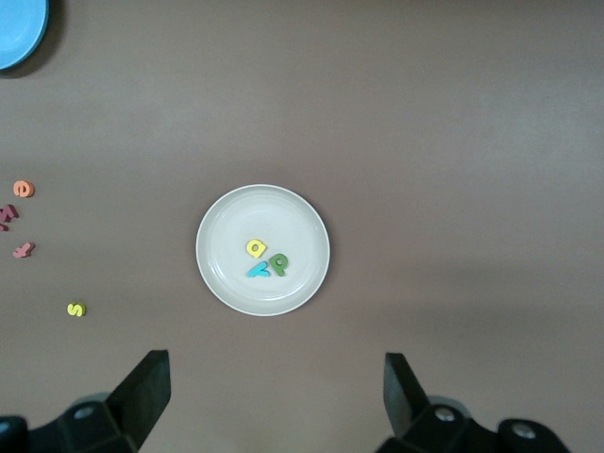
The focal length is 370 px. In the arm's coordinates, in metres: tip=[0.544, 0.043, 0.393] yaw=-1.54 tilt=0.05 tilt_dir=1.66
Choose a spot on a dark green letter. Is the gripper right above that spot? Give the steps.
Dark green letter: pixel (278, 263)
Spot straight below the gripper: (308, 237)
Gap right in the image ≈ -0.045 m
Gap up in the image ≈ -0.042 m
Image right, in the arm's axes = (cos(yaw), sin(yaw)) = (cos(-1.54), sin(-1.54)) = (0.031, -1.000)
Image up, in the arm's axes = (-sin(yaw), cos(yaw)) = (1.000, 0.031)
Move = gap right × image right + gap up × image up = -0.045 × (0.031, -1.000) + (-0.042) × (1.000, 0.031) = (-0.043, 0.044) m
New position = tip + move = (0.544, 0.043) + (-0.043, 0.044) = (0.501, 0.087) m
Distance to move = √((-0.043)² + 0.044²) = 0.062 m
Lined up (within 0.02 m)? 0.062 ≥ 0.02, so no
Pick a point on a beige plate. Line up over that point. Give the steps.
Beige plate: pixel (226, 273)
Spot straight below the gripper: (308, 237)
Gap right in the image ≈ -0.126 m
Gap up in the image ≈ -0.056 m
Image right, in the arm's axes = (cos(yaw), sin(yaw)) = (cos(-1.54), sin(-1.54)) = (0.031, -1.000)
Image up, in the arm's axes = (-sin(yaw), cos(yaw)) = (1.000, 0.031)
Move = gap right × image right + gap up × image up = -0.126 × (0.031, -1.000) + (-0.056) × (1.000, 0.031) = (-0.060, 0.124) m
New position = tip + move = (0.544, 0.043) + (-0.060, 0.124) = (0.484, 0.167) m
Distance to move = √((-0.060)² + 0.124²) = 0.138 m
Lined up already (within 0.02 m)? 0.138 ≥ 0.02, so no
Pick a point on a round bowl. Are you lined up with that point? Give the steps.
Round bowl: pixel (256, 248)
Spot straight below the gripper: (308, 237)
Gap right in the image ≈ -0.080 m
Gap up in the image ≈ -0.019 m
Image right, in the arm's axes = (cos(yaw), sin(yaw)) = (cos(-1.54), sin(-1.54)) = (0.031, -1.000)
Image up, in the arm's axes = (-sin(yaw), cos(yaw)) = (1.000, 0.031)
Move = gap right × image right + gap up × image up = -0.080 × (0.031, -1.000) + (-0.019) × (1.000, 0.031) = (-0.021, 0.079) m
New position = tip + move = (0.544, 0.043) + (-0.021, 0.079) = (0.523, 0.122) m
Distance to move = √((-0.021)² + 0.079²) = 0.082 m
Lined up (within 0.02 m)? 0.082 ≥ 0.02, so no
